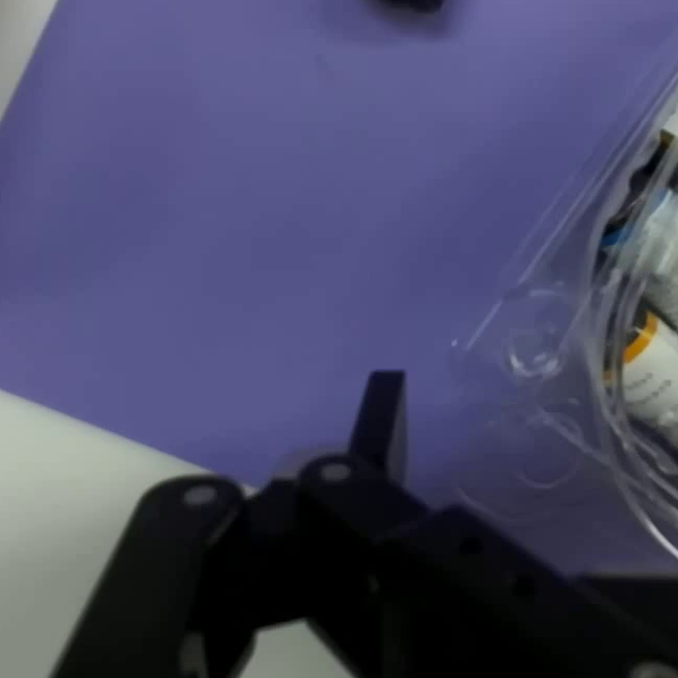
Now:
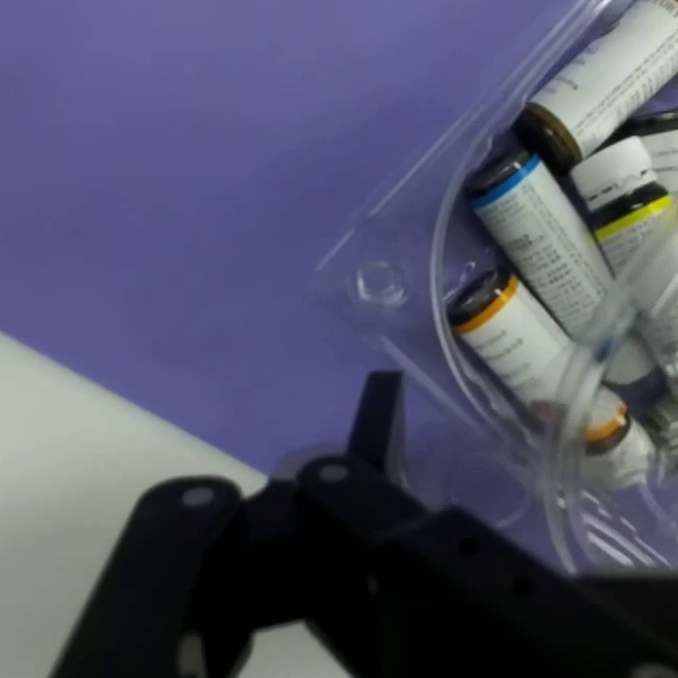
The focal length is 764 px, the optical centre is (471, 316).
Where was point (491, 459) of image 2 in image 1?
[644, 504]
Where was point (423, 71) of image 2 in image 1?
[530, 110]
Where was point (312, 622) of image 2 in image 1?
on the gripper
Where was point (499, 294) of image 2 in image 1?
[639, 333]
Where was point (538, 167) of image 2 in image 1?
[669, 195]
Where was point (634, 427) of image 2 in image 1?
out of view
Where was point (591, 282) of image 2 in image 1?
out of view
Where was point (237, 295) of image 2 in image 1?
hidden
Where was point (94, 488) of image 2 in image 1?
hidden
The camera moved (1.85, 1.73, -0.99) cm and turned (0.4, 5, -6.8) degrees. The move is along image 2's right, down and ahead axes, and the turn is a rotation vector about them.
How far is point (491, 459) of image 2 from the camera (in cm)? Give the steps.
Same point in image 1: (644, 504)
Lens distortion: small
Without the rotation = (644, 504) rotated by (-0.4, -5, 6.8) degrees = (552, 522)
Disparity in y = 522 - 459 = 63 px
Pixels from centre = 522 - 316 = 206 px
Depth = (focal length * move down - pixels from centre * move ahead) / disparity = (764 * 1.73 - 206 * (-0.99)) / 63 = (1321.72 - (-203.94)) / 63 = 1525.66 / 63 = 24.2 cm
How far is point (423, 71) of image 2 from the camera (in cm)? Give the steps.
Same point in image 1: (530, 110)
Lens distortion: small
Without the rotation = (530, 110) rotated by (-0.4, -5, 6.8) degrees = (487, 121)
Disparity in x = 487 - 423 = 64 px
Pixels from centre = 487 - 471 = 16 px
Depth = (focal length * move right - pixels from centre * move ahead) / disparity = (764 * 1.85 - 16 * (-0.99)) / 64 = (1413.4 - (-15.84)) / 64 = 1429.24 / 64 = 22.3 cm
